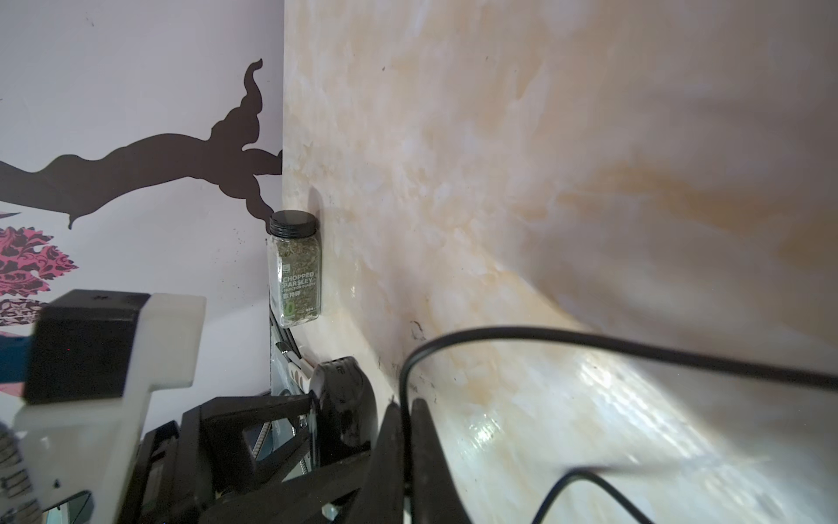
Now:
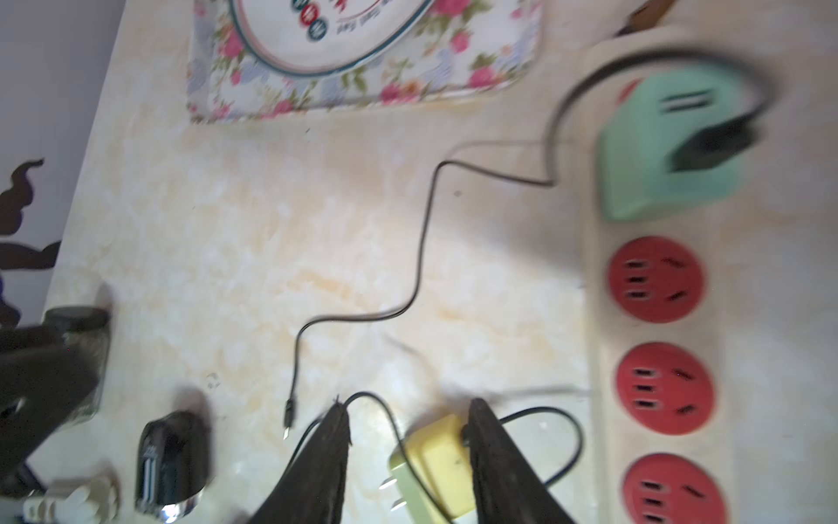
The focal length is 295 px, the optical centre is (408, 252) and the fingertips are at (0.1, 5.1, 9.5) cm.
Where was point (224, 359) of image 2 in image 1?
[432, 308]
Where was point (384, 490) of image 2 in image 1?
out of view
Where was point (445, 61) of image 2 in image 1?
out of view
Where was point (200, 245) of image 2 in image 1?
[394, 131]
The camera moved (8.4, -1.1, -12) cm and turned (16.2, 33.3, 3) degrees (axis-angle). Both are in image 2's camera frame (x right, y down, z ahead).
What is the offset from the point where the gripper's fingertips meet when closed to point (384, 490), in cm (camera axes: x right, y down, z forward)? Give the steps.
In image 1: out of view, so can't triangulate
Depth by eye ≈ 20.2 cm
Right of the camera ≈ -1.6 cm
Down from the camera ≈ 15.2 cm
From the fingertips = (right, down, depth) − fingertips = (-1.6, 15.2, 20.2) − (0.1, 5.1, 9.5) = (-1.7, 10.1, 10.7) cm
Would the fingertips close on that exact spot? no
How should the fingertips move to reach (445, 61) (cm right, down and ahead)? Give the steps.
In image 1: out of view, so can't triangulate
Depth by eye ≈ 20.2 cm
Right of the camera ≈ 2.6 cm
Down from the camera ≈ -12.2 cm
From the fingertips = (right, down, depth) − fingertips = (2.6, -12.2, 20.2) − (0.1, 5.1, 9.5) = (2.5, -17.3, 10.7) cm
Would the fingertips close on that exact spot? no
